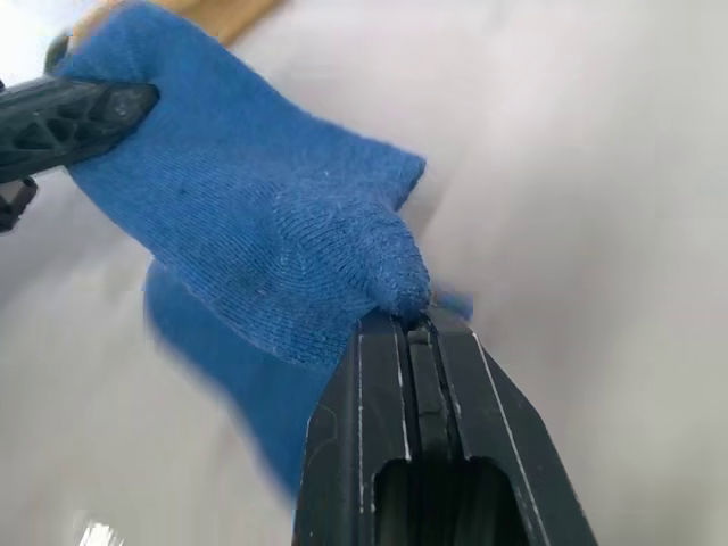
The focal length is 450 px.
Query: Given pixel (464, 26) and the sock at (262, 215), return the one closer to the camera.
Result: the sock at (262, 215)
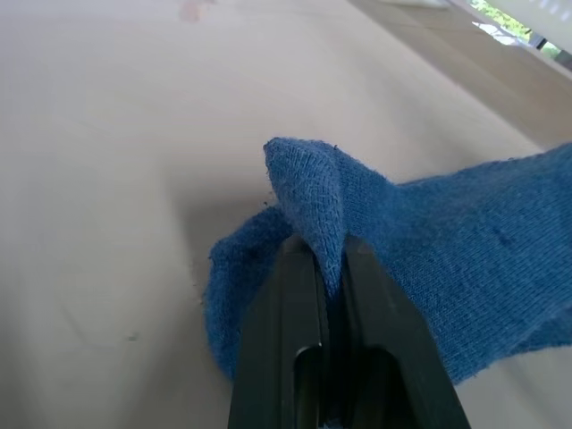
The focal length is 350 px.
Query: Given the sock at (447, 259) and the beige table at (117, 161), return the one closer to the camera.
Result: the sock
